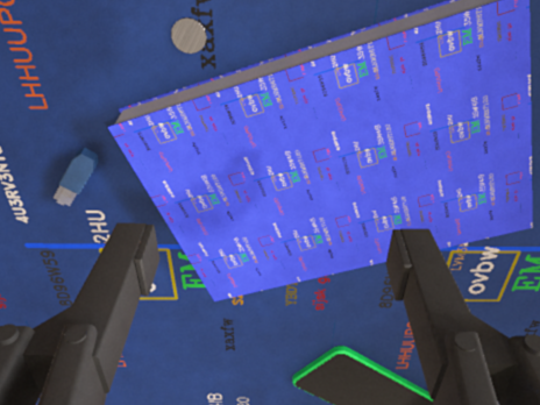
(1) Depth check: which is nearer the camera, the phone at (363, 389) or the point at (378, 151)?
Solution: the point at (378, 151)
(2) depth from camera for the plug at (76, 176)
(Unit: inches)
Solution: 12.1 in
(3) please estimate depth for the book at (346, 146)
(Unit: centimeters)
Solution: 27.8 cm
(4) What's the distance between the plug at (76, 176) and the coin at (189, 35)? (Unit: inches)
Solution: 4.6 in
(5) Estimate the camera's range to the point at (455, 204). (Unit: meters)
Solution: 0.303 m
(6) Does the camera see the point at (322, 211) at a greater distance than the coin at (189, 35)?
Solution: yes
